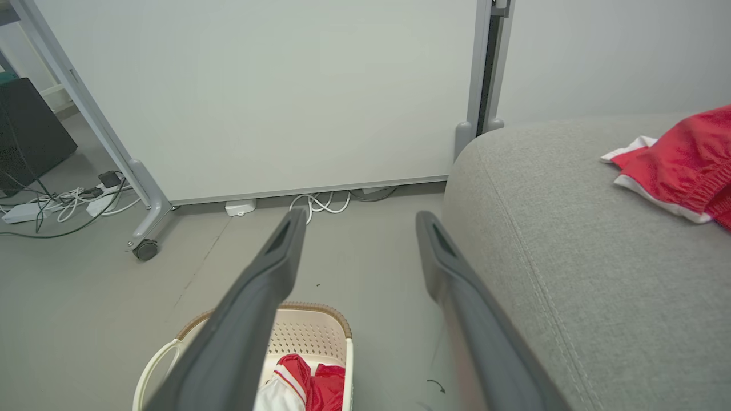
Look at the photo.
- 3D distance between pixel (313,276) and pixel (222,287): 23.6 cm
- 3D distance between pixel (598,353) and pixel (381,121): 63.2 cm
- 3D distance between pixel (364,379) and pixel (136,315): 58.7 cm
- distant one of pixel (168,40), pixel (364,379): pixel (168,40)
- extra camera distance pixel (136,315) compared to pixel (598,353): 48.2 cm
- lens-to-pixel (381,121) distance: 71.9 cm
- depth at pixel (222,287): 70.3 cm
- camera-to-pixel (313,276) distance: 69.5 cm
